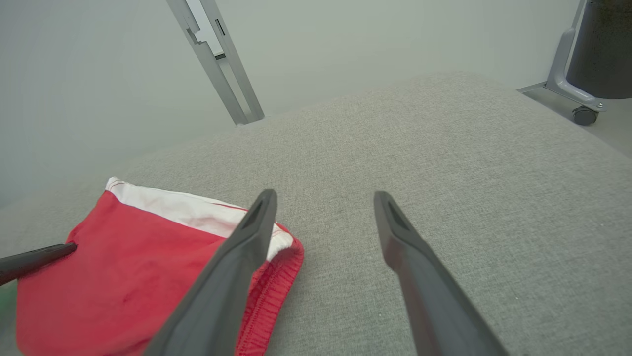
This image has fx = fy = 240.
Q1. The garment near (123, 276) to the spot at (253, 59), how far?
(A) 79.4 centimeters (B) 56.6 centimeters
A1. B

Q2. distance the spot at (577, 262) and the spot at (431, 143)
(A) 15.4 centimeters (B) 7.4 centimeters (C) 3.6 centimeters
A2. A

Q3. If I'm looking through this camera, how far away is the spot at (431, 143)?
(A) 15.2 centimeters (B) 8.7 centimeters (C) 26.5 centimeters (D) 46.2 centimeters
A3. C

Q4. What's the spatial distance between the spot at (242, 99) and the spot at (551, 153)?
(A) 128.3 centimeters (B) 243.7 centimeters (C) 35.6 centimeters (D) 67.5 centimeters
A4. D

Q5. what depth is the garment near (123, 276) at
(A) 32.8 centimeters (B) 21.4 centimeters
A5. B

